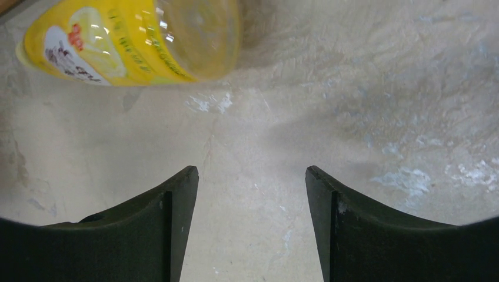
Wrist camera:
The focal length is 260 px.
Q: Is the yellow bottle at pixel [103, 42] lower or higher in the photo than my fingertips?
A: Higher
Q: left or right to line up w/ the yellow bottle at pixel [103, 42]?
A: Left
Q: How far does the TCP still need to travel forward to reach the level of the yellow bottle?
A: 4.5 cm
